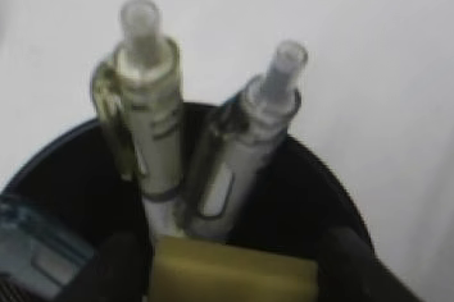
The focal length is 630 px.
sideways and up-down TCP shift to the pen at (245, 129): 2 mm to the right; 34 mm up
